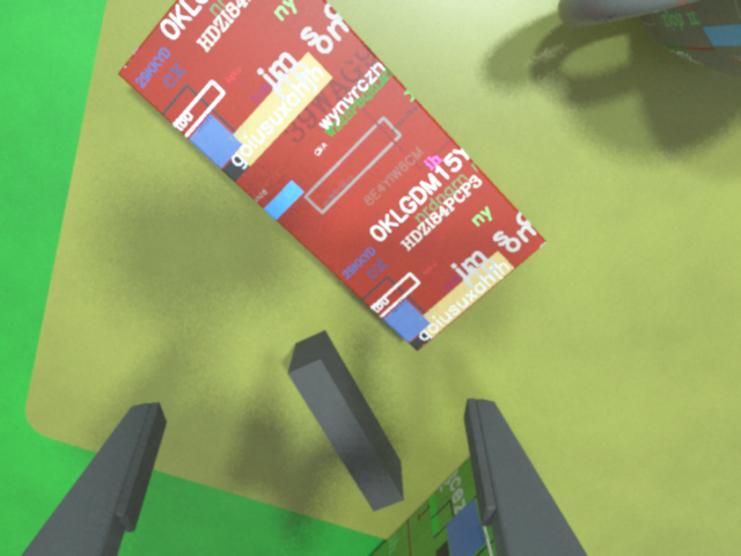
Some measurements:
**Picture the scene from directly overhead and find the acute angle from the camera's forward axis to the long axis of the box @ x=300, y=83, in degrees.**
45°.

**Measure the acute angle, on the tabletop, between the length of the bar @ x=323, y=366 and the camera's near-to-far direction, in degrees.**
26°.

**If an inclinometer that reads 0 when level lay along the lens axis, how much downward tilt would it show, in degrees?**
69°.

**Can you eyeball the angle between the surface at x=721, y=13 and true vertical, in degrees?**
2°.

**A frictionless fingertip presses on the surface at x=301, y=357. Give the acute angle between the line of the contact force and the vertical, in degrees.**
90°.

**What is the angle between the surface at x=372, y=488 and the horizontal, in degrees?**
0°.

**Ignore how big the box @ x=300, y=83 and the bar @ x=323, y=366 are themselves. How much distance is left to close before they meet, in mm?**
28 mm.

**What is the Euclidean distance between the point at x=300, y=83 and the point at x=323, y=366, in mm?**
102 mm.

